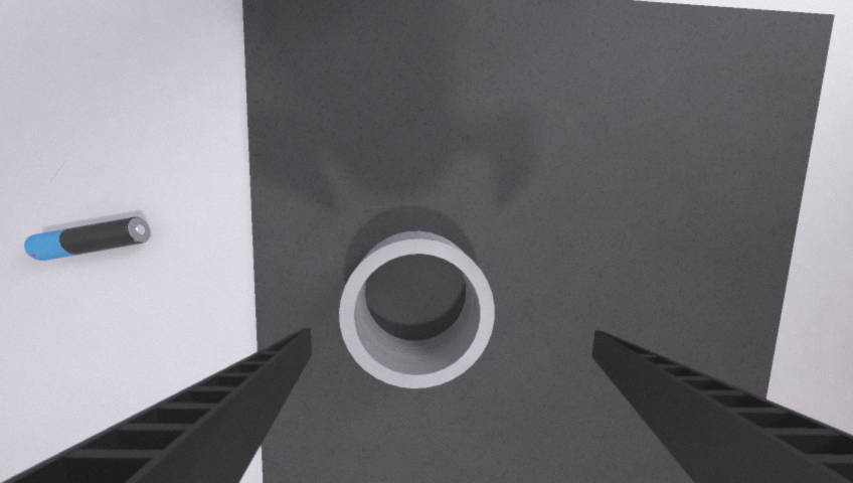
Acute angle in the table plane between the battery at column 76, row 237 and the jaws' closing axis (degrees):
11
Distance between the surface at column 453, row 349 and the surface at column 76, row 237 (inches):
10.0
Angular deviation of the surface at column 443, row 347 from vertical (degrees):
0
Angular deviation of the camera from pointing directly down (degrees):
8
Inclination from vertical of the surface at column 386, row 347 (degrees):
0
